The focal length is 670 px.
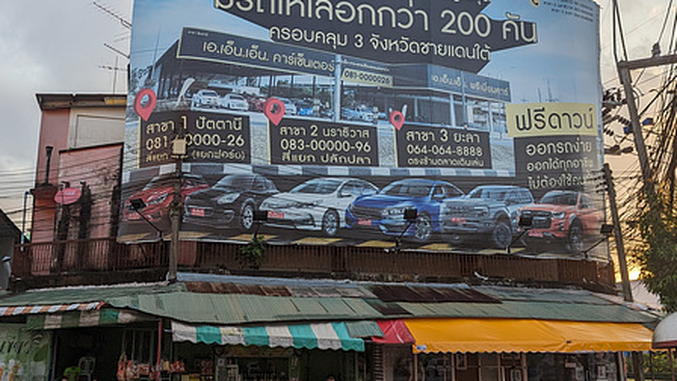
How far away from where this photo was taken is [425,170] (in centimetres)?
1860

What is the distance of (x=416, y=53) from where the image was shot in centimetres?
1956

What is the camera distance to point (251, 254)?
1633 centimetres

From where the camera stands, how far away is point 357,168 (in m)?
18.1

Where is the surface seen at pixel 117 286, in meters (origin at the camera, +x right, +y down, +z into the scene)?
(-5.37, 2.33, 15.82)

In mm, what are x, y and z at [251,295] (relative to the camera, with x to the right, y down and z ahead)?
(-1962, 2368, 14895)

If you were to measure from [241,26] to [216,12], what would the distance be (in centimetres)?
75

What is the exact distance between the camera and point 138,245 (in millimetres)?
16451

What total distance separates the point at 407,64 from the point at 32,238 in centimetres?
1211

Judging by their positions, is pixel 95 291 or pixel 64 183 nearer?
pixel 95 291

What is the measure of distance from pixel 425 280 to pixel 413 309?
8.60 feet

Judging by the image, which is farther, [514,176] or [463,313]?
[514,176]

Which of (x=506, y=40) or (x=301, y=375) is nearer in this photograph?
(x=301, y=375)

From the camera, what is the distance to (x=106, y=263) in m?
16.5

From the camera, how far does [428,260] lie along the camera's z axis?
18.1 m

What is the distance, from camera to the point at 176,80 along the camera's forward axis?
56.6ft

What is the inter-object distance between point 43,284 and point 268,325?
275 inches

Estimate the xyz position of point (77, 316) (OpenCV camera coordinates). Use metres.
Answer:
(-5.41, 2.62, 13.47)

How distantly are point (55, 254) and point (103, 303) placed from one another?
4723mm

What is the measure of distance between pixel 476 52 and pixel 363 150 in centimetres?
498

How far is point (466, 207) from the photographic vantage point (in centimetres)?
1858
